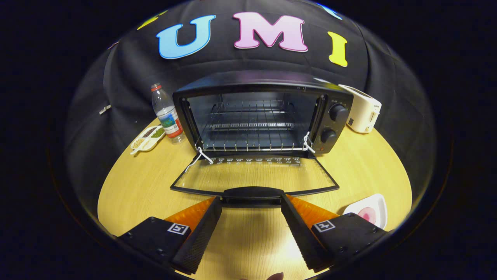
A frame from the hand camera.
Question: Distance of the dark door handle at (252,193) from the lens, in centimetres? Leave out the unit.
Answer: 14.8

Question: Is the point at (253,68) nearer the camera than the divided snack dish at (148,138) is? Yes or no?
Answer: No

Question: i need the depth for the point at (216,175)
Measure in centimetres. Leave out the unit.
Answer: 26.7

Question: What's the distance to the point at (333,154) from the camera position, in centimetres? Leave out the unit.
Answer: 29.3

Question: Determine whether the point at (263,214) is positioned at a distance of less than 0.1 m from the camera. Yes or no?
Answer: No

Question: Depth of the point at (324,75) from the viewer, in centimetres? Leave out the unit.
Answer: 49.9

